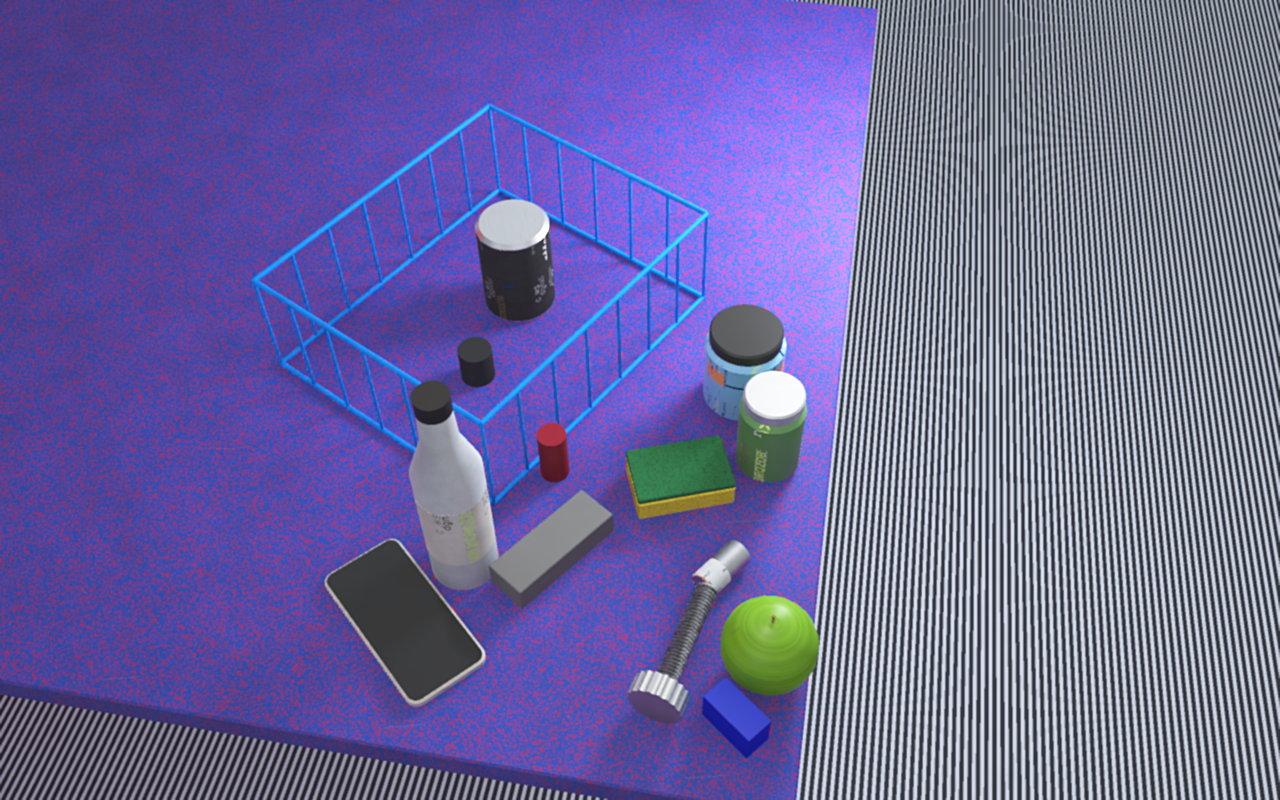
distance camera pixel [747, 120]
152.9 centimetres
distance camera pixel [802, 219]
141.4 centimetres
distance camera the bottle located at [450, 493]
100.0 centimetres
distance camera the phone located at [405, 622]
107.8 centimetres
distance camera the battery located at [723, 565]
109.2 centimetres
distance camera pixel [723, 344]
116.5 centimetres
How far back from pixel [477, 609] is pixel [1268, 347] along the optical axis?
121.5 centimetres
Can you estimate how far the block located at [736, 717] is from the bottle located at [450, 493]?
28.8 centimetres
